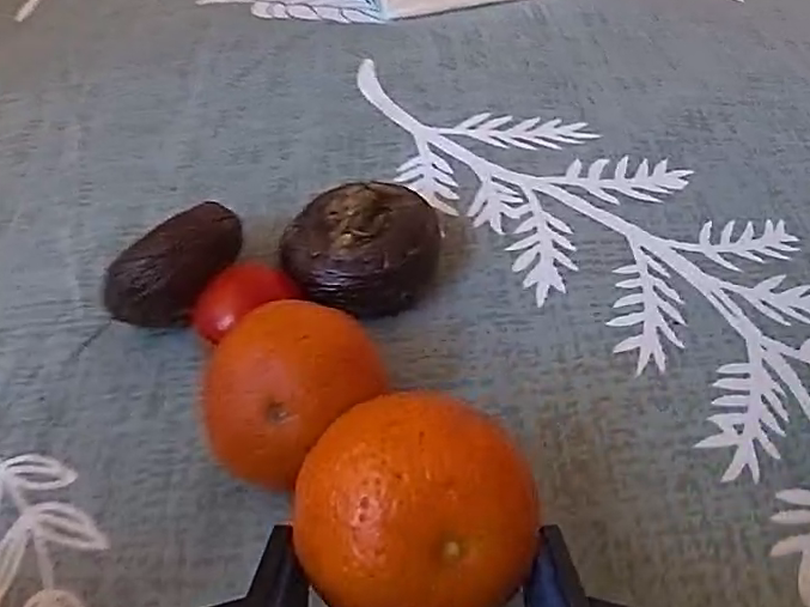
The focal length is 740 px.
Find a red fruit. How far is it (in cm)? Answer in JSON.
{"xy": [248, 285], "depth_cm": 17.0}
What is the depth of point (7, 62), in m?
0.316
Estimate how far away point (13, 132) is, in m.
0.269
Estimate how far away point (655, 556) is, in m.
0.140
